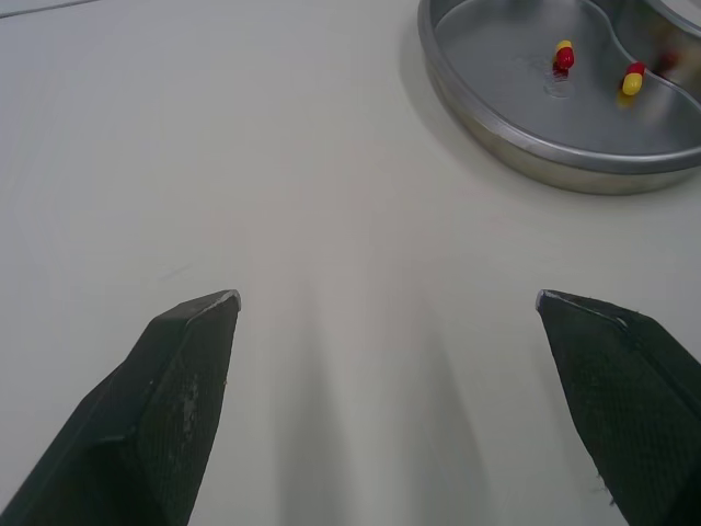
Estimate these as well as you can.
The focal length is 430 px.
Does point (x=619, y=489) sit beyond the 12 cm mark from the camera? No.
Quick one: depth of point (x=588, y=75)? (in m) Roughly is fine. 0.21 m.
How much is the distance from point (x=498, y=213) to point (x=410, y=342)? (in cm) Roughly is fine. 6 cm.
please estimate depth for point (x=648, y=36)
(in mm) 208 mm.
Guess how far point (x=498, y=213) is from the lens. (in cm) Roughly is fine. 17 cm.
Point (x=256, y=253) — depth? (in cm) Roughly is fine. 17 cm.
